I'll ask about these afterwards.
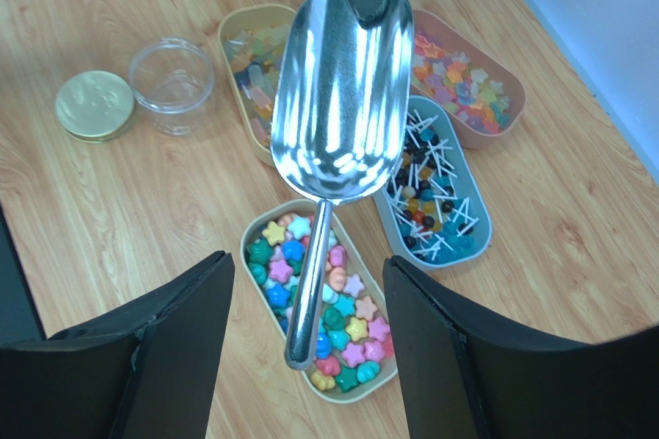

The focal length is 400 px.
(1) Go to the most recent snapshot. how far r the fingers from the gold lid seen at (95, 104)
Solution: The fingertips are 0.389 meters from the gold lid seen at (95, 104).
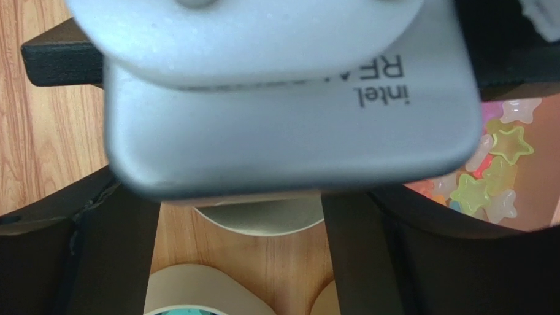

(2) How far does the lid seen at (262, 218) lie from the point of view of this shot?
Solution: Roughly 0.159 meters.
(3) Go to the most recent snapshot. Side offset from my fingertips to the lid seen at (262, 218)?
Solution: 0.008 meters to the right.
